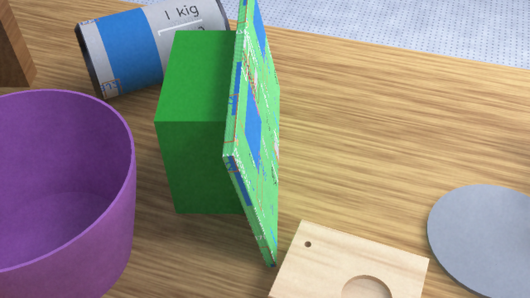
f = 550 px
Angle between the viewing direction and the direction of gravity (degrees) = 43
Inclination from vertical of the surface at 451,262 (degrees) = 90
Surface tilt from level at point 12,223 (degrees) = 0
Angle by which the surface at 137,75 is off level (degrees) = 86
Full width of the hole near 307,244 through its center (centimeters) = 0.5
